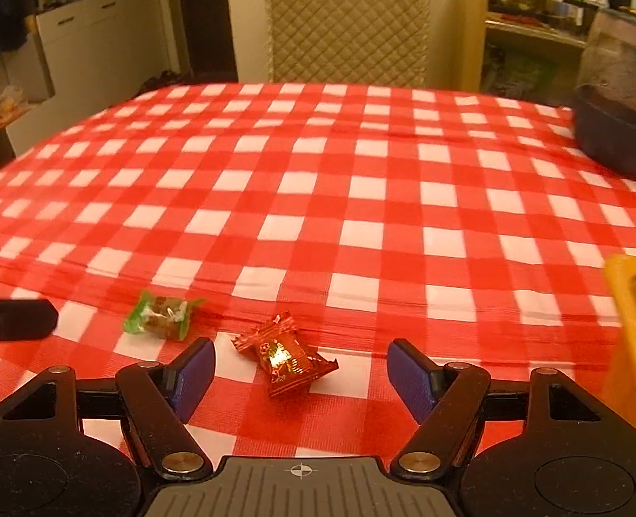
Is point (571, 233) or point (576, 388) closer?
point (576, 388)

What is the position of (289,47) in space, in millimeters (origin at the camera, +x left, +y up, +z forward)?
(69, 554, 959)

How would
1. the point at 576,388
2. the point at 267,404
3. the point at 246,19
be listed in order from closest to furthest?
the point at 576,388 < the point at 267,404 < the point at 246,19

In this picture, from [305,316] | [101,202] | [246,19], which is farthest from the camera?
[246,19]

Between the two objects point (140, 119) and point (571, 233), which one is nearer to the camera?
point (571, 233)

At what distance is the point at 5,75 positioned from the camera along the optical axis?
62.07 inches

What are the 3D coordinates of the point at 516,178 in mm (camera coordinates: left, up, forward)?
(-170, 67, 311)

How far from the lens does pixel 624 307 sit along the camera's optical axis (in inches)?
4.97

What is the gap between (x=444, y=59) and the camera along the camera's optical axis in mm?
1099

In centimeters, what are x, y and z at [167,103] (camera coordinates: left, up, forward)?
(19.6, 20.3, 47.7)

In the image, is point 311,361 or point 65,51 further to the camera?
point 65,51

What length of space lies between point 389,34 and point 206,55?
2.379m

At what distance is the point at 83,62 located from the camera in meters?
1.869

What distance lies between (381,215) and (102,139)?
336 mm

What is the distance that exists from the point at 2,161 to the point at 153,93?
1.754 metres

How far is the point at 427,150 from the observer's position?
1.121 feet

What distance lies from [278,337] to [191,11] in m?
3.183

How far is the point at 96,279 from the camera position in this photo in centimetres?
24.0

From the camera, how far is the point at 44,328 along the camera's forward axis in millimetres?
142

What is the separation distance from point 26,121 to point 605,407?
229.6cm

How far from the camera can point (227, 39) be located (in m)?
2.654

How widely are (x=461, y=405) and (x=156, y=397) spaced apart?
2.51 inches

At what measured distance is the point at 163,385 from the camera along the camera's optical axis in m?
0.093
